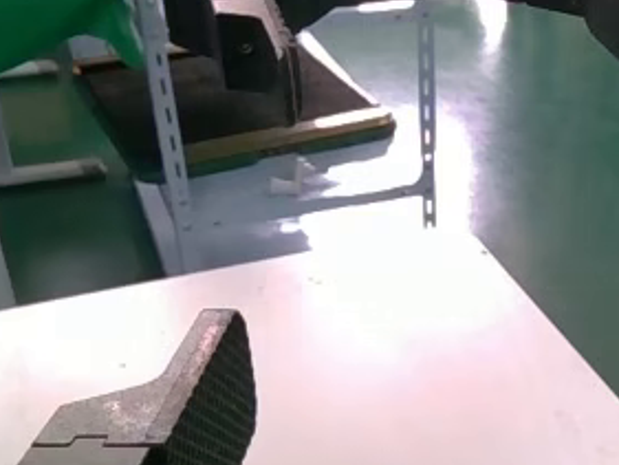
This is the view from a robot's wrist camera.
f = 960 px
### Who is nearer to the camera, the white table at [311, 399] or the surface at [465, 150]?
The white table at [311, 399], I think.

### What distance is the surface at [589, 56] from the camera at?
Maybe 3.29 meters.

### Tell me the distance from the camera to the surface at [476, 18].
Roughly 3.66 meters from the viewpoint.

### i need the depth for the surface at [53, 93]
Looks like 3.19 meters.

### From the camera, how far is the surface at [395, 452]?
Depth: 0.84 meters.

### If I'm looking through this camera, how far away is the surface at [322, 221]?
That's 1.79 meters.

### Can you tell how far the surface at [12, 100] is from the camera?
It's roughly 3.18 meters from the lens.

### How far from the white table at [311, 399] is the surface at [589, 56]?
About 2.68 meters apart.

